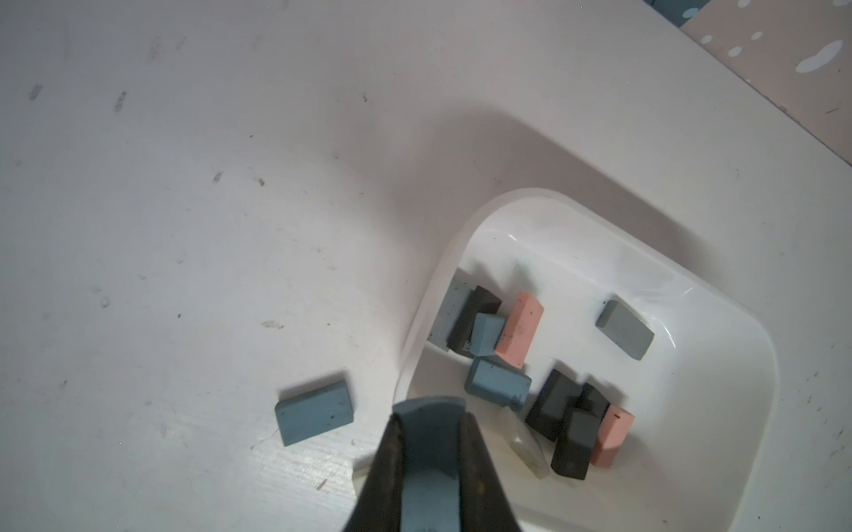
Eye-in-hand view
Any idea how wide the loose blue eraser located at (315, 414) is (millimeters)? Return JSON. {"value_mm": 27}
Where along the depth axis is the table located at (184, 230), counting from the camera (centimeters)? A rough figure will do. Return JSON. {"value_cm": 18}
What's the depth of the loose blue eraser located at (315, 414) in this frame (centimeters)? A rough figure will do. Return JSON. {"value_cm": 19}
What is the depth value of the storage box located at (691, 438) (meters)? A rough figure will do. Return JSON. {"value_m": 0.22}
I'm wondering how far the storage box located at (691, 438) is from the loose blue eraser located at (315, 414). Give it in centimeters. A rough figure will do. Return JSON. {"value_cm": 27}
